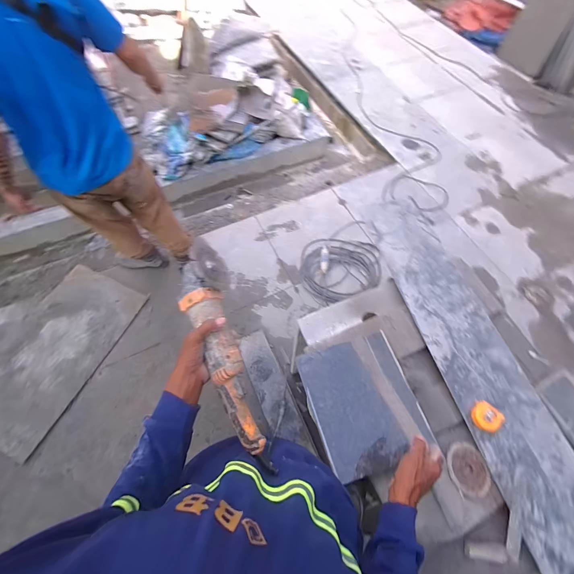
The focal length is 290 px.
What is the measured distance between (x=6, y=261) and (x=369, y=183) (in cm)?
261.5

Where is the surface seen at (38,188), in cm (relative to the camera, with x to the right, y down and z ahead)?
(-89.0, -35.2, 105.1)

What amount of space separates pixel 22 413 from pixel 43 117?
1.360 m

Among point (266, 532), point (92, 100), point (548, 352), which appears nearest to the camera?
point (266, 532)

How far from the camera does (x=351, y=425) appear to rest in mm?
700

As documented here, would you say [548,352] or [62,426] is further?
[548,352]

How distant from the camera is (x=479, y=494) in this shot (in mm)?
652

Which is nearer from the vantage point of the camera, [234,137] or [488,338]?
[488,338]

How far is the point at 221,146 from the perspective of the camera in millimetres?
2148

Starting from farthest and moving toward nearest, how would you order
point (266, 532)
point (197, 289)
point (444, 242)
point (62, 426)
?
point (444, 242), point (62, 426), point (197, 289), point (266, 532)

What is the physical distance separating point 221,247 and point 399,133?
5.527 ft

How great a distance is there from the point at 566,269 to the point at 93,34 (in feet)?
8.439

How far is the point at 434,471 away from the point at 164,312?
4.855 ft

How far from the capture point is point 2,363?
4.945 ft

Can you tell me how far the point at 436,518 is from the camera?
64.5 centimetres

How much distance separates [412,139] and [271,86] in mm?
1155

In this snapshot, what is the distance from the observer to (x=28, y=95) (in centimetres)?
83.1

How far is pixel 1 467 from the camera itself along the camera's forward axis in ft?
4.313

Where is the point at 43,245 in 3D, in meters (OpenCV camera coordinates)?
(-1.731, -0.293, 2.091)

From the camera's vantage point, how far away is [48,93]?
84.9 centimetres

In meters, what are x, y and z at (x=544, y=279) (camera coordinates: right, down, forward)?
(1.559, -0.045, 1.783)

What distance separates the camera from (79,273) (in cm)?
172.5

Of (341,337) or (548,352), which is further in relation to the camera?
(548,352)
